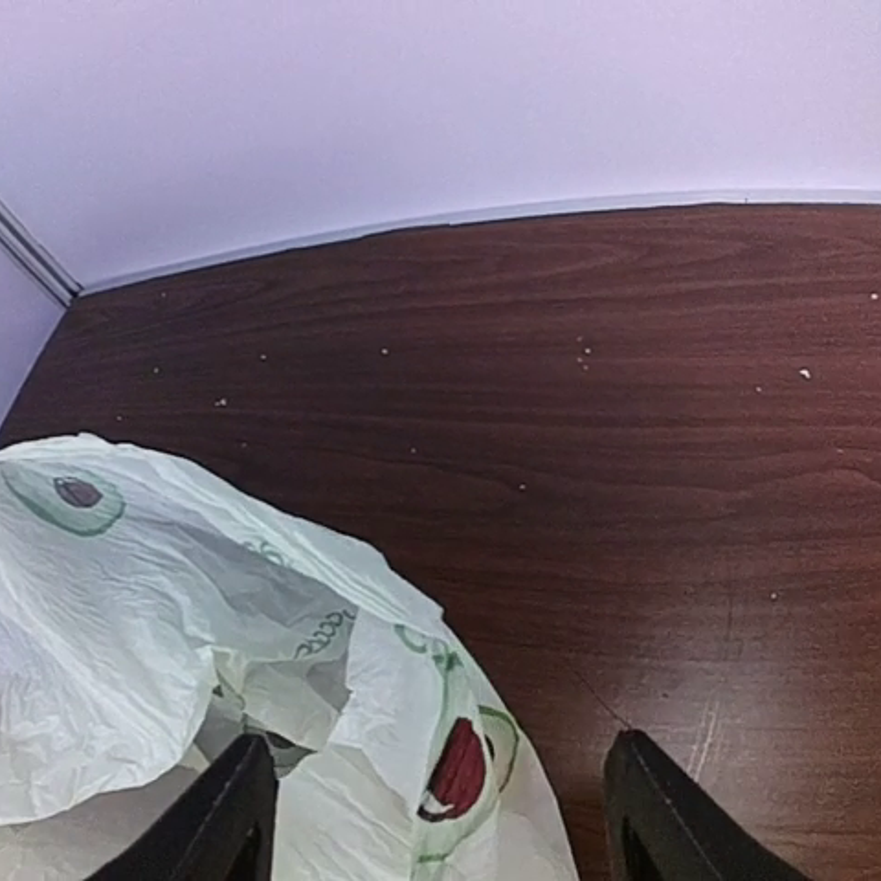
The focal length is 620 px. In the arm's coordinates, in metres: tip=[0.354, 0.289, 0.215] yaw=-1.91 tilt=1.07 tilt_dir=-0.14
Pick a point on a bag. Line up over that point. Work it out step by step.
Bag: pixel (87, 558)
Spot straight below the gripper: (592, 797)
Offset right in the picture ≈ -0.156 m
Offset up in the picture ≈ 0.078 m
Picture right, in the arm's axes = (cos(yaw), sin(yaw)) = (cos(-1.91), sin(-1.91)) = (-0.333, -0.943)
Picture up, in the arm's axes = (-sin(yaw), cos(yaw)) = (0.943, -0.333)
Move = offset right * picture right + offset up * picture up = -0.156 * (-0.333, -0.943) + 0.078 * (0.943, -0.333) = (0.126, 0.121) m
New position = tip + move = (0.354, 0.289) + (0.126, 0.121) = (0.480, 0.410) m
Length of the move = sqrt(0.126^2 + 0.121^2) = 0.175 m
Lined up before moving (within 0.02 m)? 0.175 >= 0.02, so no
